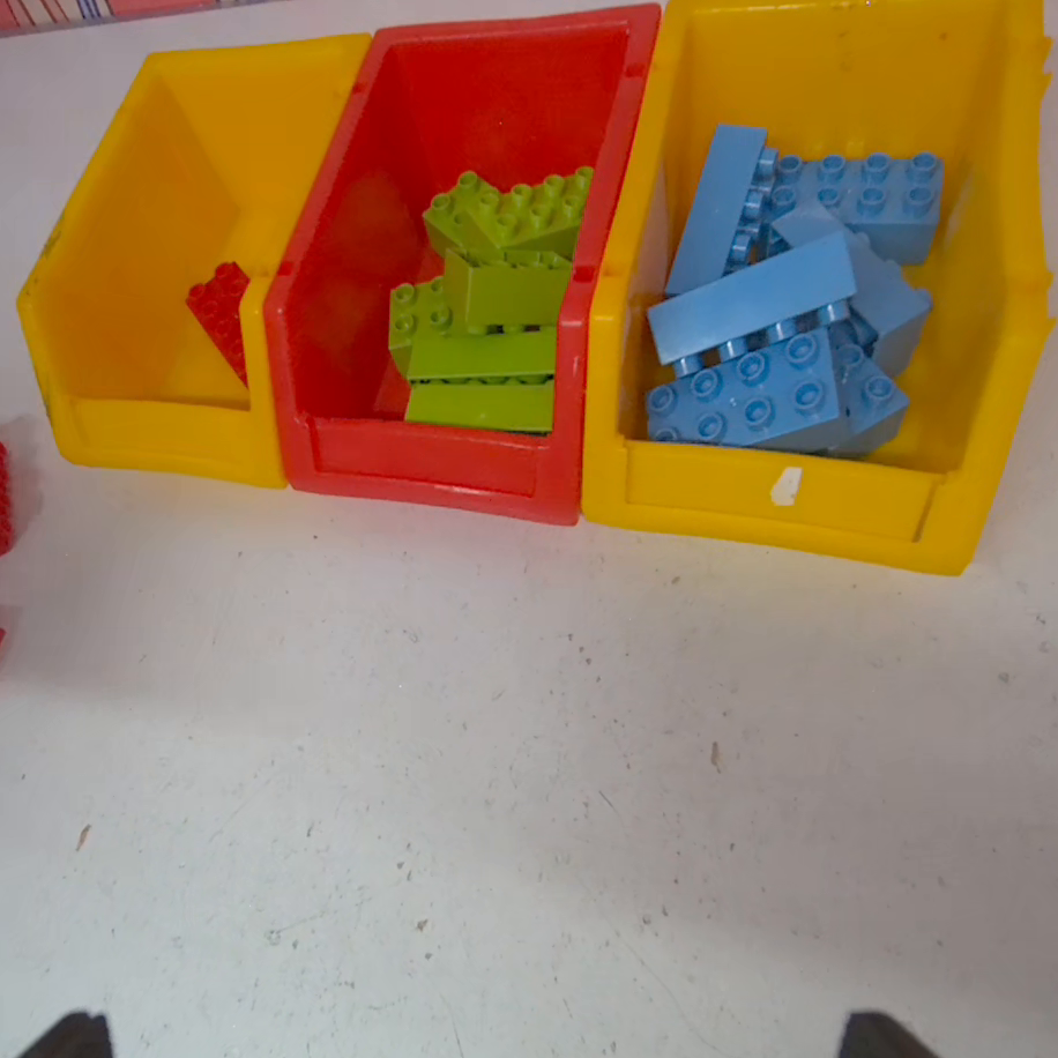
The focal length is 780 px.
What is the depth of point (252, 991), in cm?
27.3
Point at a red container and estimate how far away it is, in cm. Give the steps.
Position in the image: (512, 99)
Edge pixels: (406, 501), (485, 22)
Apparent size = √((485 - 406)² + (501 - 22)²) = 485 px
Real size ≈ 18.4 cm
Distance from the camera = focal length × real size / apparent size = 780 × 18.4 / 485 = 29.6 cm
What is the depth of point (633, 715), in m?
0.274
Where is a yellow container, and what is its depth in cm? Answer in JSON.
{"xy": [904, 65], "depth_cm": 27.5}
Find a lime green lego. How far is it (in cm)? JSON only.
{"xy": [481, 402], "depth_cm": 29.6}
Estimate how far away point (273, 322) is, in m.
0.281
